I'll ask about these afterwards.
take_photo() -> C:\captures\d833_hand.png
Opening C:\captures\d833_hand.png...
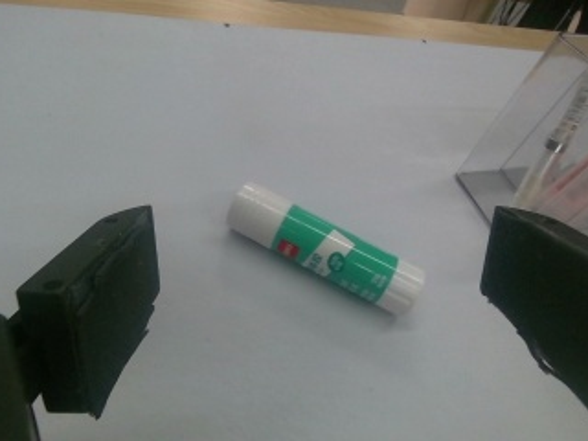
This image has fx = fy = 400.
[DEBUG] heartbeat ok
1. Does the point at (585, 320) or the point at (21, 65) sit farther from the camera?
point at (21, 65)
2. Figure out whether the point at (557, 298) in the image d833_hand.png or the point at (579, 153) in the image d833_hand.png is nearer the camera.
point at (557, 298) in the image d833_hand.png
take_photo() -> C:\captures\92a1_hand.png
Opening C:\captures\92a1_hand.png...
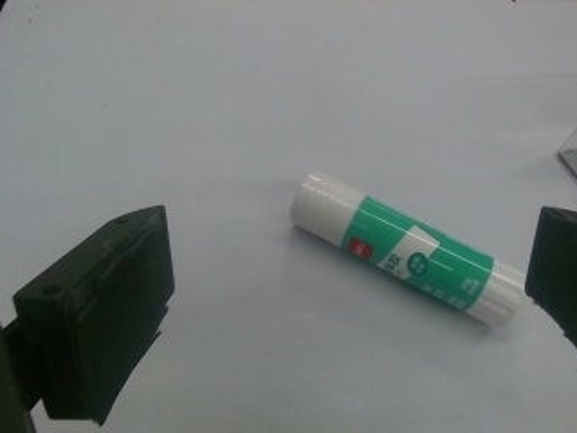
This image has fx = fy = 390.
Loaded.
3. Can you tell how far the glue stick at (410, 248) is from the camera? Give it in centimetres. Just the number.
15.2
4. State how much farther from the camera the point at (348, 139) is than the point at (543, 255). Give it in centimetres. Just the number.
13.3
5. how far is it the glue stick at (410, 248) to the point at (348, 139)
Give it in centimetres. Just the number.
8.9
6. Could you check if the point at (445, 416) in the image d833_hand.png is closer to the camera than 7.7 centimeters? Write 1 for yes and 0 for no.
0
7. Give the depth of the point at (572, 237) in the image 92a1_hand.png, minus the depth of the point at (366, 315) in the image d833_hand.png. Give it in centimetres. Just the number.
-11.7
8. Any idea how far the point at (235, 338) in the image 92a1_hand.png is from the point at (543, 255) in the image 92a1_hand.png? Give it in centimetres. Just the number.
11.0
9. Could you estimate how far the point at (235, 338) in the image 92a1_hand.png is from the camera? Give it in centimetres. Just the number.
15.2
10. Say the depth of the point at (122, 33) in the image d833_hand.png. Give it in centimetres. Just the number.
29.9
